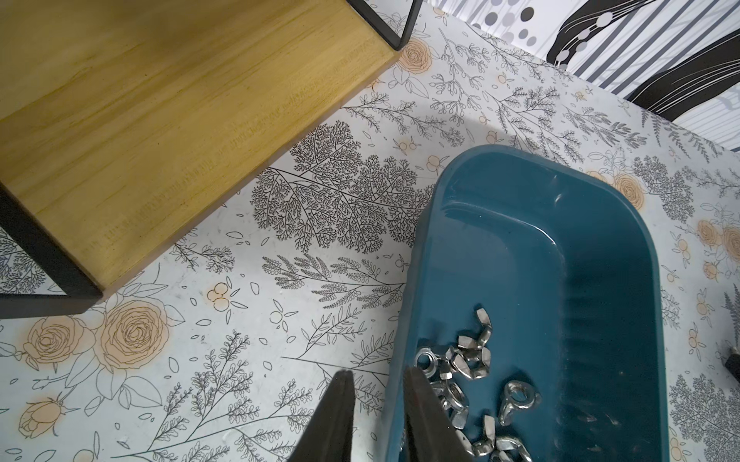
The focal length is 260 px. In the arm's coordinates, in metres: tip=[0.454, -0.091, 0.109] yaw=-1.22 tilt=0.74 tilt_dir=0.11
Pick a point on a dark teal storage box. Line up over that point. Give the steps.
Dark teal storage box: pixel (541, 279)
Spot straight below the gripper: (345, 341)
Error right in the picture ≈ 0.168 m
Error up in the picture ≈ 0.042 m
Picture right, in the arm's axes = (cos(yaw), sin(yaw)) = (cos(-1.22), sin(-1.22)) = (0.344, -0.939)
Picture up, in the arm's axes = (-sin(yaw), cos(yaw)) = (0.939, 0.344)
Move = error right × picture right + error up × picture up = 0.168 × (0.344, -0.939) + 0.042 × (0.939, 0.344) = (0.097, -0.143) m
Target = tip + move = (0.454, -0.091) + (0.097, -0.143) = (0.551, -0.234) m
Length of the move = √(0.097² + (-0.143)²) = 0.173 m
Lined up before the move (within 0.02 m)? 0.173 ≥ 0.02, so no
